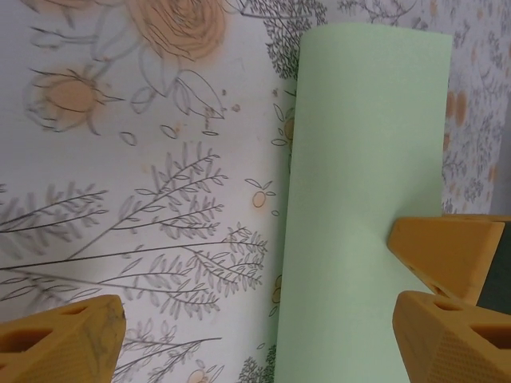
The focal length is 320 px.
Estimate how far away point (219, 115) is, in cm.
13.4
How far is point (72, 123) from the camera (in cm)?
9.7
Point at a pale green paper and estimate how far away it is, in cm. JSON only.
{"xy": [366, 167], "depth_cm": 13.9}
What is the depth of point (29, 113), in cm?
8.9
